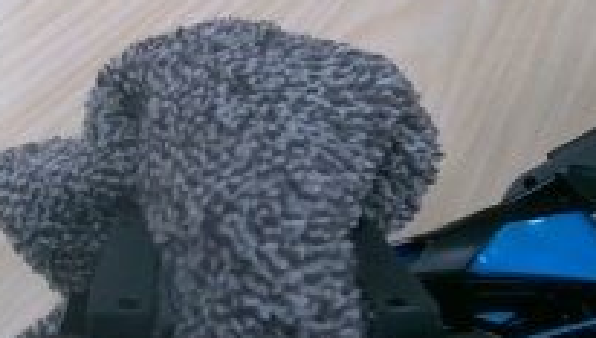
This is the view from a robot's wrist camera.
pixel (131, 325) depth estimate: 2.7 inches.
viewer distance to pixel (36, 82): 7.3 inches.
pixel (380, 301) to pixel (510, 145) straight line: 5.6 inches.
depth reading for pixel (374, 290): 3.0 inches.
